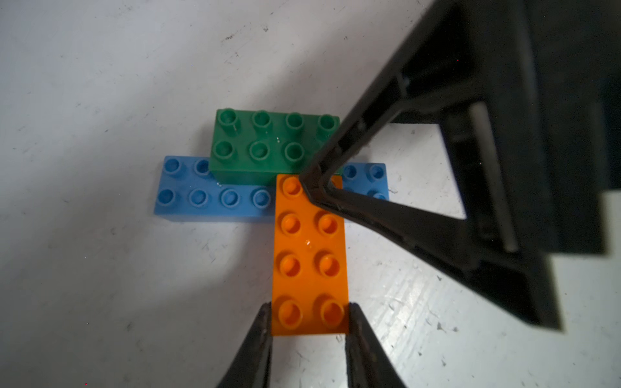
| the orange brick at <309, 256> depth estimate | 9.1 cm |
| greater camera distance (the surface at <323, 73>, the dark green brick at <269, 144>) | the surface at <323, 73> |
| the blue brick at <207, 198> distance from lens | 10.9 cm |
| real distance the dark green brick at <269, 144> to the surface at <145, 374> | 12.6 cm |
